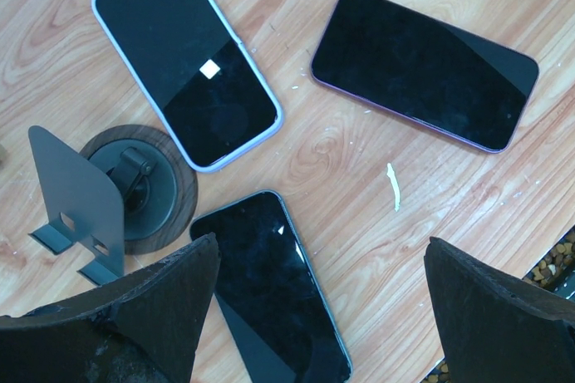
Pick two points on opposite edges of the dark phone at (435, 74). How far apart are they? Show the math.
Actual span: about 14.5 cm
Opposite edges: (325, 29), (523, 110)
Apparent span = sqrt((523 - 325)^2 + (110 - 29)^2) = 214 px
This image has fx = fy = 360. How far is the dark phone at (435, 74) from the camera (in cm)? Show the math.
Distance from the camera = focal length * actual span / apparent span = 360 * 14.5 / 214 = 24.4 cm
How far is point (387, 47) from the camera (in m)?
0.25
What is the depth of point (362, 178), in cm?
25.5
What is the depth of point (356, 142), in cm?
25.5
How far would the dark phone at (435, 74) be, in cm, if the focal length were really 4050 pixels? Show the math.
Distance from the camera = focal length * actual span / apparent span = 4050 * 14.5 / 214 = 274.4 cm
